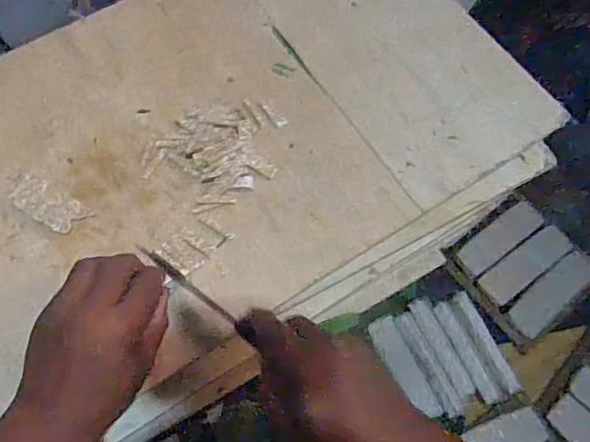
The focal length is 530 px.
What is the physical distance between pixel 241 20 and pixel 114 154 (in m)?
0.21

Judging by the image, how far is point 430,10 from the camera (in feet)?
2.02

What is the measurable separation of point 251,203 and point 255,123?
0.09 meters

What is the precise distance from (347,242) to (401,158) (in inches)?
4.29

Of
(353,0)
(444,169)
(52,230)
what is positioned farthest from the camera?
(353,0)

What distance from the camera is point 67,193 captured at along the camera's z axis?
1.652 ft

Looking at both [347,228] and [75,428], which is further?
[347,228]

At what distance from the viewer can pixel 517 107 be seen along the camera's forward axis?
0.57 metres

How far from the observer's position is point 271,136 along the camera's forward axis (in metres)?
0.54

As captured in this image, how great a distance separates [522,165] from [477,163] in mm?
76

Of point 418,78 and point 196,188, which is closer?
point 196,188

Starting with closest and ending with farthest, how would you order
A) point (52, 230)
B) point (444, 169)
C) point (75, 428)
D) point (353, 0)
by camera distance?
point (75, 428) → point (52, 230) → point (444, 169) → point (353, 0)

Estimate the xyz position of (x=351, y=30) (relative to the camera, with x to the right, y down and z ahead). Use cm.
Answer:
(6.3, -21.5, 60.8)

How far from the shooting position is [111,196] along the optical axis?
50.9cm

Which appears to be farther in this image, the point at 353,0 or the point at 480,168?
the point at 353,0

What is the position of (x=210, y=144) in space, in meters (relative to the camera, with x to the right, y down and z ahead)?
(-0.084, -0.076, 0.524)

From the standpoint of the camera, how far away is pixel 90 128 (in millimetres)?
541

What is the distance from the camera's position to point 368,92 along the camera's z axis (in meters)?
0.57

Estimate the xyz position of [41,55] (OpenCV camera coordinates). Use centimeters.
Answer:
(-27.5, -17.9, 56.3)

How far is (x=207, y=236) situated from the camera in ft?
1.64

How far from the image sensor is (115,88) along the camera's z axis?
0.56 metres

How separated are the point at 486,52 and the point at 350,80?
6.14 inches

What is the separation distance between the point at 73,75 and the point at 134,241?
0.668ft
